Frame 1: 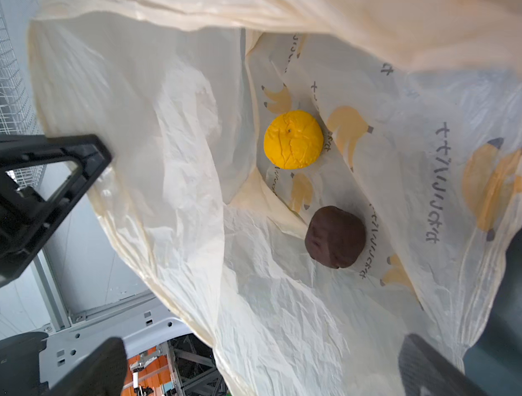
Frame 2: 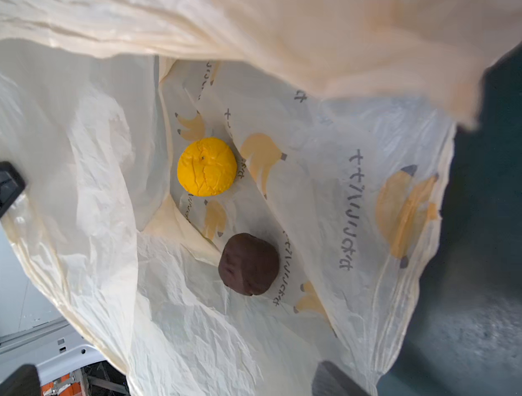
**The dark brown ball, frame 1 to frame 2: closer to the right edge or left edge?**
Left edge

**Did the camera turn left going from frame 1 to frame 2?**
No

